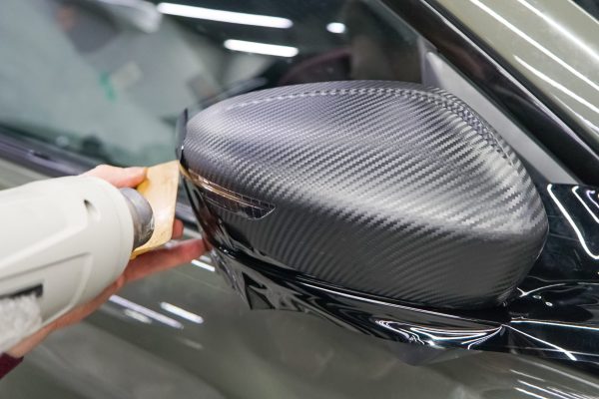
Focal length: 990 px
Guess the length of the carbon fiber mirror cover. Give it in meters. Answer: 0.231 m.
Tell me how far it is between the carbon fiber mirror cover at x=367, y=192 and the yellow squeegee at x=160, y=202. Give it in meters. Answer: 0.193 m.
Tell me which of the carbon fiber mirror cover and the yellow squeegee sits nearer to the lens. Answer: The carbon fiber mirror cover.
